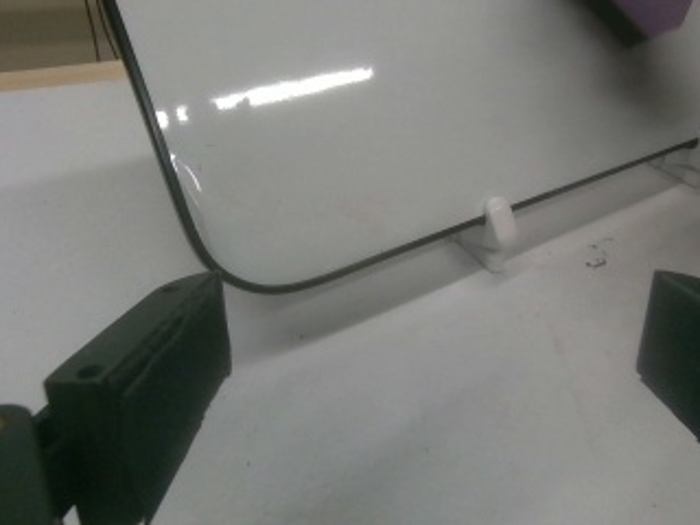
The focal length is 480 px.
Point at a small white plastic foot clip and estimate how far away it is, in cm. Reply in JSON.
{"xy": [488, 239], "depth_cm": 21.3}
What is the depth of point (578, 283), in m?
0.225
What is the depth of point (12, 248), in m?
0.211
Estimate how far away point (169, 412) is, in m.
0.070
